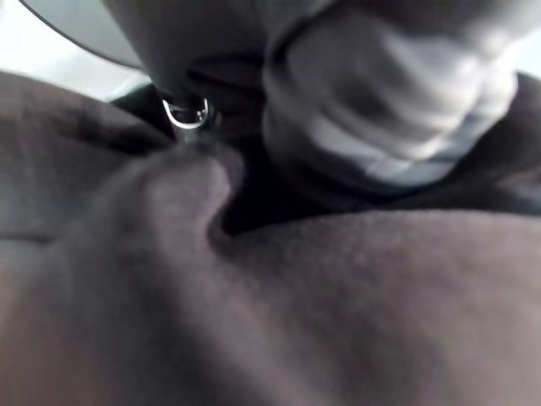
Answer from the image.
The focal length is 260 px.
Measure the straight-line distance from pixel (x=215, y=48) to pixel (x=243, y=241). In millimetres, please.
The distance separating pixel (x=215, y=48) and pixel (x=243, y=241) is roughly 48 mm.

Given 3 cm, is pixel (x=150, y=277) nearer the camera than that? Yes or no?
No

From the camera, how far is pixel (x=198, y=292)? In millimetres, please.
Relative to the camera, pixel (x=198, y=292) sits at a depth of 62 mm.

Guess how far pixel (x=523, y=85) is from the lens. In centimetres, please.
Looking through the camera, pixel (x=523, y=85) is about 8.1 cm away.

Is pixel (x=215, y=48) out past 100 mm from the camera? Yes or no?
No

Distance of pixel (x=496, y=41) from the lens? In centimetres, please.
The distance between the lens and pixel (x=496, y=41) is 4.1 cm.

